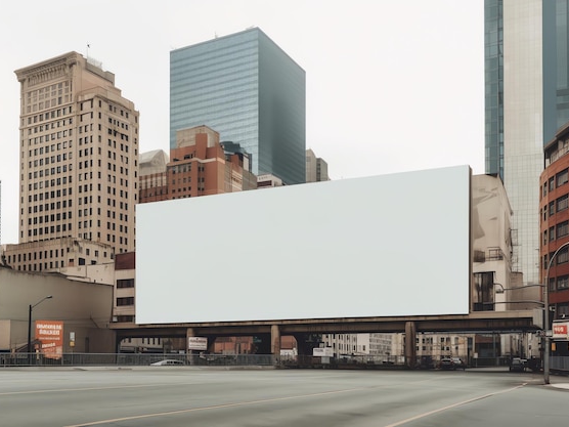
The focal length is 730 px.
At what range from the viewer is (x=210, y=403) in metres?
20.3

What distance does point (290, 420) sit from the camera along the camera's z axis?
16703 mm

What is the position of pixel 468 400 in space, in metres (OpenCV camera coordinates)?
(6.35, 6.47, 25.08)

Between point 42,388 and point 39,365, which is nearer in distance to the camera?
point 42,388

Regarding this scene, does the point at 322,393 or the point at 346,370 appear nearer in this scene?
the point at 322,393

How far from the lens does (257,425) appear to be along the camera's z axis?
1553 centimetres

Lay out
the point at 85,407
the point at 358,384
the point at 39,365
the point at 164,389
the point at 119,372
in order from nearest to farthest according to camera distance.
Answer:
the point at 85,407, the point at 164,389, the point at 358,384, the point at 119,372, the point at 39,365

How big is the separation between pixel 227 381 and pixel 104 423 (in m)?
21.6

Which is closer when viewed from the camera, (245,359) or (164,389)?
(164,389)

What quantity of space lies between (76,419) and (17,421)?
114cm

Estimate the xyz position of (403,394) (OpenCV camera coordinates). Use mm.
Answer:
(4601, 6997, 28012)

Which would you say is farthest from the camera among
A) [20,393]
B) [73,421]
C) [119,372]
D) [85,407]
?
[119,372]

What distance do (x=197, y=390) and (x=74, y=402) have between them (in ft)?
26.1

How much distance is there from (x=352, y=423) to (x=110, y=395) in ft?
29.1

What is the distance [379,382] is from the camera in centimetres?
3998

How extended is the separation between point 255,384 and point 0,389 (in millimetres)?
12125

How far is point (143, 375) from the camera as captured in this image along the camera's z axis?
43474 millimetres

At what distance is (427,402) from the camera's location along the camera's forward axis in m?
23.6

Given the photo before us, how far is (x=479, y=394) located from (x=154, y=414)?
1702 centimetres

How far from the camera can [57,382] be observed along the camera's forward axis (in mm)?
30659

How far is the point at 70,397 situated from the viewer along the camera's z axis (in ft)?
68.5

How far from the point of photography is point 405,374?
204 feet

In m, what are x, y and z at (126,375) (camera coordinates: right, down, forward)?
(-9.38, 9.60, 43.00)
